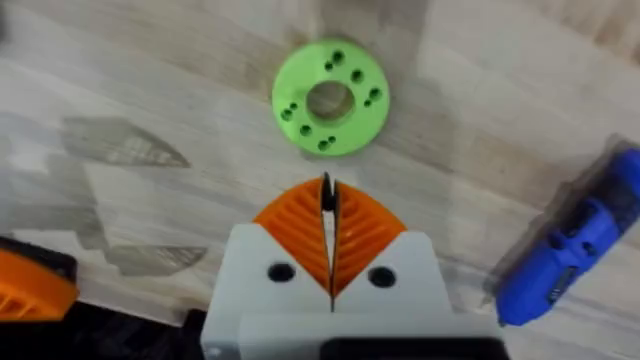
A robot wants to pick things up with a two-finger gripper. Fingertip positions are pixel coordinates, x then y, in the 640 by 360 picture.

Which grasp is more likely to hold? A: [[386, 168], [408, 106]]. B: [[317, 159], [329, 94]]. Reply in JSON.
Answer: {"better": "B", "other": "misses"}

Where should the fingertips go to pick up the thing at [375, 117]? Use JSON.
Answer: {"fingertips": [[331, 96], [400, 93]]}

